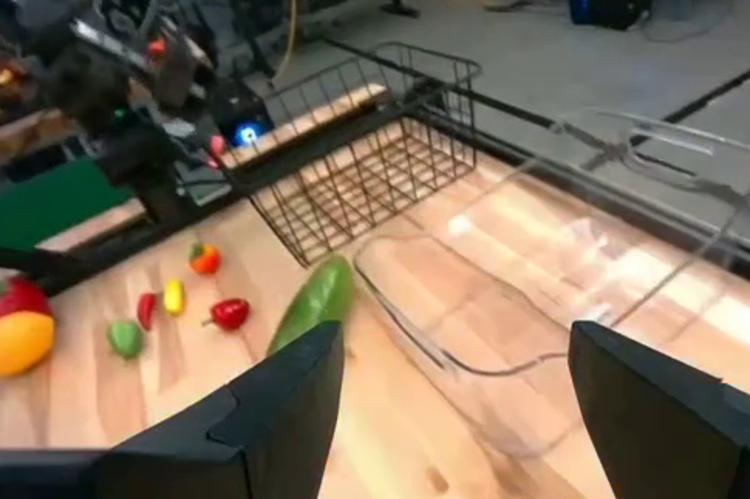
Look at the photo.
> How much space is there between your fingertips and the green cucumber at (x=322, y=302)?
About 341mm
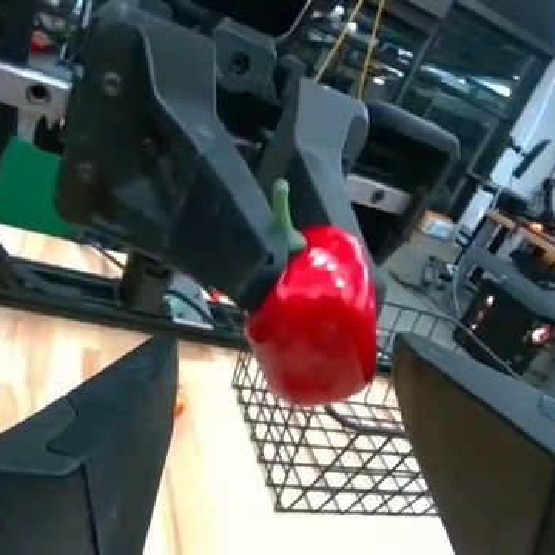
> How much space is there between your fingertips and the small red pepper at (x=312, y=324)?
About 23mm
